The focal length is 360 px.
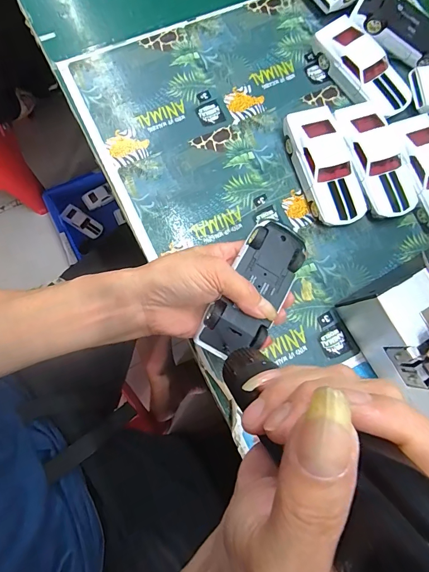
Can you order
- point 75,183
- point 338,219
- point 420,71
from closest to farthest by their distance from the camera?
point 338,219, point 420,71, point 75,183

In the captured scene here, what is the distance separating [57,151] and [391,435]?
1283 mm

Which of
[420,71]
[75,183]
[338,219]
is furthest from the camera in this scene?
[75,183]

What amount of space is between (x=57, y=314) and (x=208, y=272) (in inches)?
5.10

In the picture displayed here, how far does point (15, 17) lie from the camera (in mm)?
556

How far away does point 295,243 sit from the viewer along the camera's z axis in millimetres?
320

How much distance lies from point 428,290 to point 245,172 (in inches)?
8.21

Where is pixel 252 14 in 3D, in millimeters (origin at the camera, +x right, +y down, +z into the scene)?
(47, -333, 421)

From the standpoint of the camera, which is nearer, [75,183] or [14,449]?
[14,449]

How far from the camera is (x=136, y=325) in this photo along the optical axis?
11.34 inches

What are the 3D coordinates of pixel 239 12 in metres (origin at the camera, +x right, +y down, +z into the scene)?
(0.030, -0.335, 0.420)

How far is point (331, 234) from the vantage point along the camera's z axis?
1.269 ft

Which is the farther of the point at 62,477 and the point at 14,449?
the point at 62,477

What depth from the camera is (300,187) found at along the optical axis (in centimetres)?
39.1

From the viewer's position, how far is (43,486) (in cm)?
38.7

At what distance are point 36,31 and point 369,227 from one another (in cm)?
43.8

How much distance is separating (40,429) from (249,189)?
0.363m

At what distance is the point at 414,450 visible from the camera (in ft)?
0.389

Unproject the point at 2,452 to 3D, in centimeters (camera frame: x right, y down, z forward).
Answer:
(-21.3, 16.6, 35.6)

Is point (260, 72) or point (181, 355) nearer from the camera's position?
point (260, 72)

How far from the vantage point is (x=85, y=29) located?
39.2cm

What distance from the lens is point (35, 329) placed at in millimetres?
288

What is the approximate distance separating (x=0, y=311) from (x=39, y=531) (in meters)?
0.240
